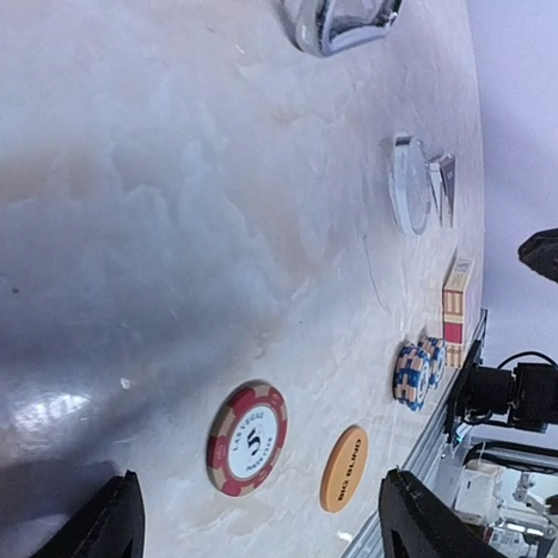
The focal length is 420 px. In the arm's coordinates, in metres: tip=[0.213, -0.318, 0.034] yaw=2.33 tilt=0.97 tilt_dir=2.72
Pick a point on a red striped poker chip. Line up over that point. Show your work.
Red striped poker chip: at (247, 435)
Spot straight below the gripper: (179, 460)
Offset right in the picture ≈ 0.028 m
Offset up in the picture ≈ -0.002 m
Picture right, in the arm's axes = (cos(yaw), sin(yaw)) = (cos(2.33), sin(2.33)) = (-0.688, 0.725)
Picture up, in the arm's axes = (-sin(yaw), cos(yaw)) = (-0.725, -0.688)
Move = offset right · picture right + offset up · picture up = 0.028 · (-0.688, 0.725) + (-0.002) · (-0.725, -0.688) = (-0.018, 0.022) m
Goal = tip + move = (0.213, -0.318) + (-0.018, 0.022) = (0.195, -0.296) m
Length of the move = √((-0.018)² + 0.022²) = 0.028 m
Already lined up (within 0.02 m)? 0.028 ≥ 0.02, so no
